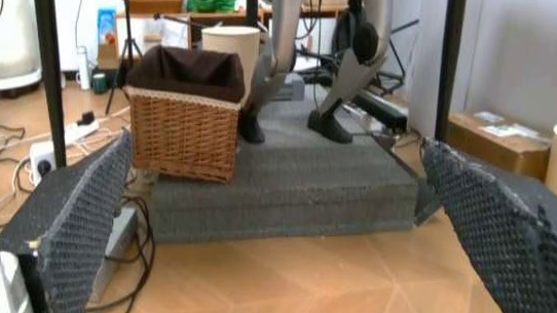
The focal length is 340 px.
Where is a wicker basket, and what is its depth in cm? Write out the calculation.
Location: (185, 133)
Edge pixels: (132, 128), (236, 142)
Apparent size = sqrt((236 - 132)**2 + (142 - 128)**2) = 105 px
True size ~ 28.8 cm
Depth = focal length * true size / apparent size = 340 * 28.8 / 105 = 93.3 cm
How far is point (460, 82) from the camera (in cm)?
127.2
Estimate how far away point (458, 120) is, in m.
1.07
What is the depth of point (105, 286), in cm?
79.7
